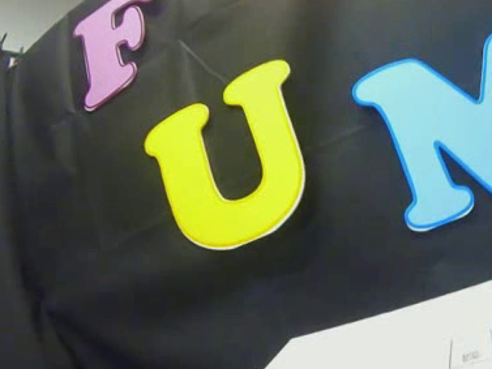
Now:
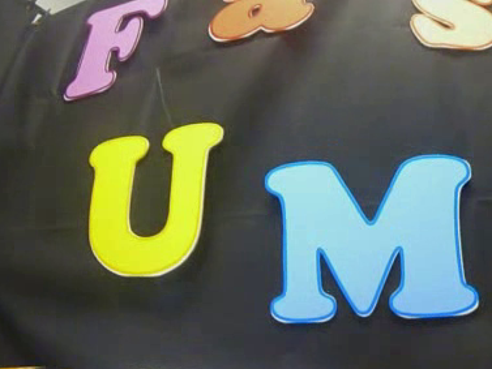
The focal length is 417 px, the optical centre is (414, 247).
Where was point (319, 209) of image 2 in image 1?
[421, 103]
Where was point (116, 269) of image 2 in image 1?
[222, 244]
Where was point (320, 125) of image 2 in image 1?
[385, 30]
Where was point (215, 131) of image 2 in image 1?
[280, 66]
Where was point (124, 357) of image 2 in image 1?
[265, 335]
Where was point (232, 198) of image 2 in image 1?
[323, 126]
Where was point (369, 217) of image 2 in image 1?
[475, 96]
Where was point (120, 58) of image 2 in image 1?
[132, 48]
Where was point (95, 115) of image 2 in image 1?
[131, 109]
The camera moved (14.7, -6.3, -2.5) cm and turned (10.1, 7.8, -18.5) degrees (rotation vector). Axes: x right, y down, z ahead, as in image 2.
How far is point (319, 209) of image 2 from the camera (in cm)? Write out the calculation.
Same point in image 1: (421, 103)
Lens distortion: too large to triangulate
Estimated depth ~ 66.5 cm
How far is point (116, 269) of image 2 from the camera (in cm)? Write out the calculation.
Same point in image 1: (222, 244)
Lens distortion: too large to triangulate
Estimated depth ~ 64.1 cm
